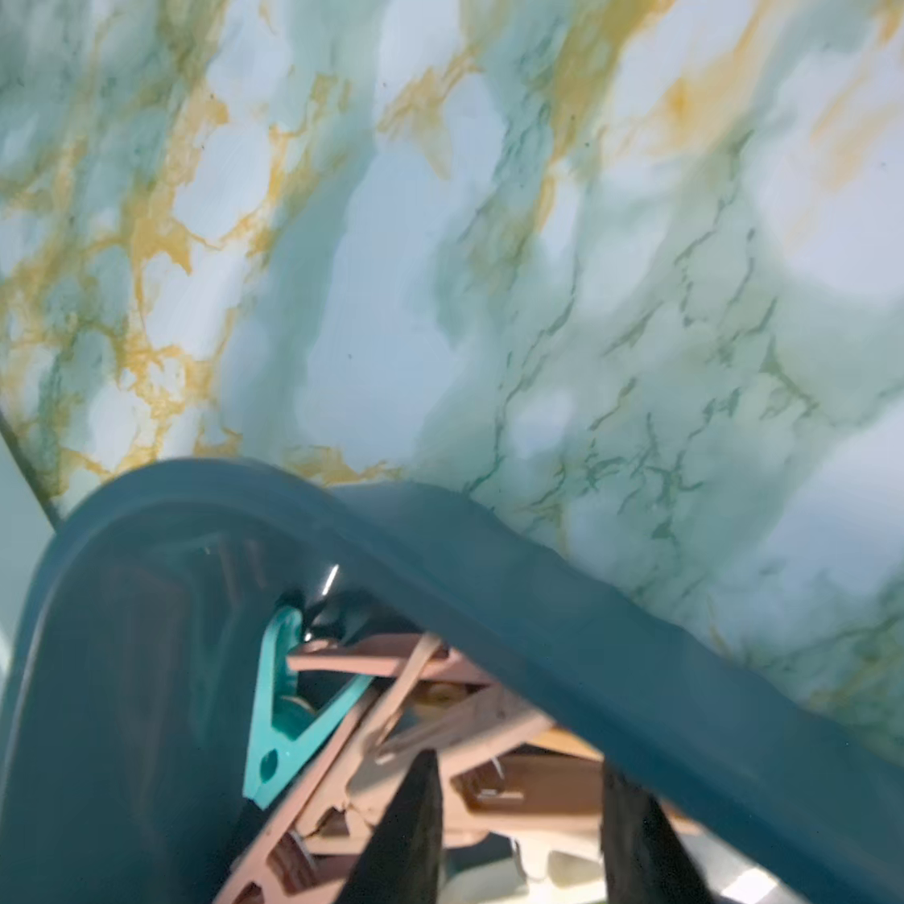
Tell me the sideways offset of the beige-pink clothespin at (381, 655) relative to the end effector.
Just about 0.030 meters to the left.
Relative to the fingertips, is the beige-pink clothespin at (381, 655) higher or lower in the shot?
In the shot, the beige-pink clothespin at (381, 655) appears higher than the fingertips.
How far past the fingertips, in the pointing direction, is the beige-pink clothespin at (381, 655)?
About 0.031 meters.
